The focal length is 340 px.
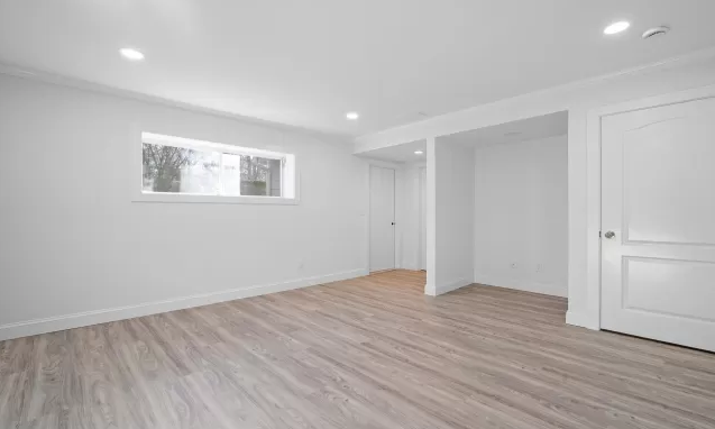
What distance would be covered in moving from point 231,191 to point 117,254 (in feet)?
5.10

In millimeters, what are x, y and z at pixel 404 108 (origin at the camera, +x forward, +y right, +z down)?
(4184, 600, -1336)

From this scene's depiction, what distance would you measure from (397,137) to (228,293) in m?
3.29

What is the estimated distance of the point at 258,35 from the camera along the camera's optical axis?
2517mm

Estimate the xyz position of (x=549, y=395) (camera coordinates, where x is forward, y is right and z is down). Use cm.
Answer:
(208, 120, 113)

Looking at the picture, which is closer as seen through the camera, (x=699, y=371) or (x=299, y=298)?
(x=699, y=371)

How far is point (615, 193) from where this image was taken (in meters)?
3.12

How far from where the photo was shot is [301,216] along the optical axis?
17.6 ft

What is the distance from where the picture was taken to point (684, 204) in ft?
9.08

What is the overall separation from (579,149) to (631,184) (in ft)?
1.85

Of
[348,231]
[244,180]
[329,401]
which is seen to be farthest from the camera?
[348,231]

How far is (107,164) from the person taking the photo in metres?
3.72

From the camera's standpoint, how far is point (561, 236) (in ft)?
14.9

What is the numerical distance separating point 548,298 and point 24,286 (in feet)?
19.1

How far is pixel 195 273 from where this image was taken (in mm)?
4345

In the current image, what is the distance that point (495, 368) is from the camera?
247cm

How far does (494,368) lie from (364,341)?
111 cm

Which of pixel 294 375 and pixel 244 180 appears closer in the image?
pixel 294 375

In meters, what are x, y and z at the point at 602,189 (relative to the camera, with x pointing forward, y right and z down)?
(3.20, 2.41, -0.25)

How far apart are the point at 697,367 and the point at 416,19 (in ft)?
10.7

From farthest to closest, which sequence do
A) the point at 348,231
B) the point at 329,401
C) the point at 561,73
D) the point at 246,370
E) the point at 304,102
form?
the point at 348,231, the point at 304,102, the point at 561,73, the point at 246,370, the point at 329,401

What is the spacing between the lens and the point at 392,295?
473 centimetres
